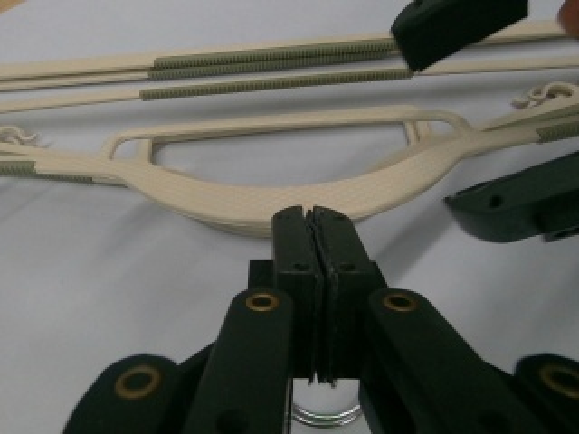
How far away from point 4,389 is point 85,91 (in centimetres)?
17.1

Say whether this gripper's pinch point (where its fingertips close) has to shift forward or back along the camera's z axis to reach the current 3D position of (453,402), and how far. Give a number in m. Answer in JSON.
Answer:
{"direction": "back", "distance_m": 0.063}

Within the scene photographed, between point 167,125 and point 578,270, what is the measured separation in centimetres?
21.7

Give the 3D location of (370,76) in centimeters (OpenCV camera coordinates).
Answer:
(4.8, -8.5, 24.0)

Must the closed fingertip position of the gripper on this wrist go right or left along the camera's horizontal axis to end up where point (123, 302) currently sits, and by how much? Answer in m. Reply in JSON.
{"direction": "left", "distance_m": 0.079}

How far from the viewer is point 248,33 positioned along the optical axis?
258mm

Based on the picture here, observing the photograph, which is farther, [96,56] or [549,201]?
[96,56]

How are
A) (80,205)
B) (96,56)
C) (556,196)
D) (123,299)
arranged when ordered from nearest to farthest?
(556,196), (123,299), (80,205), (96,56)

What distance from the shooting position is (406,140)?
21.9cm

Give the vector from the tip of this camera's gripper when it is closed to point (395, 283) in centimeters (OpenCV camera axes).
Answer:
(4.5, 2.3, 6.8)

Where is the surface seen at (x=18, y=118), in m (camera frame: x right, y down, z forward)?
(-0.162, -0.059, 0.225)

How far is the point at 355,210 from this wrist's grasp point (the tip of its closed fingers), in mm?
35

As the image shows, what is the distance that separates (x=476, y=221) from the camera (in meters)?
0.10

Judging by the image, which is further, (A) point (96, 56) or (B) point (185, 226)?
(A) point (96, 56)

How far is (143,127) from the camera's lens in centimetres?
22.1

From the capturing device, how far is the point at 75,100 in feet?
0.76

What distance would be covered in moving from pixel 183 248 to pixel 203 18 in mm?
170

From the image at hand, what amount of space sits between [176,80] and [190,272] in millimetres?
128

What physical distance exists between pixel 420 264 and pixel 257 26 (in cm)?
18.7

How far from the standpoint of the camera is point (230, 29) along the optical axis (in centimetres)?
26.0

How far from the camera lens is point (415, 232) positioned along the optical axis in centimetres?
19.3

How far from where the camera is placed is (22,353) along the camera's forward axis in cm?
16.4

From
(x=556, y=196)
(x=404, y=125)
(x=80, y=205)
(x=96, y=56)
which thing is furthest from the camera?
(x=96, y=56)

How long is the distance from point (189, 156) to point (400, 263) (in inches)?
4.85

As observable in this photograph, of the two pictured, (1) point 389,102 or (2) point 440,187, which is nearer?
(2) point 440,187

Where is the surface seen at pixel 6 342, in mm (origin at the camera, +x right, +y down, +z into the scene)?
(-125, 56, 166)

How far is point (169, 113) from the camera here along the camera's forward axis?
0.23 metres
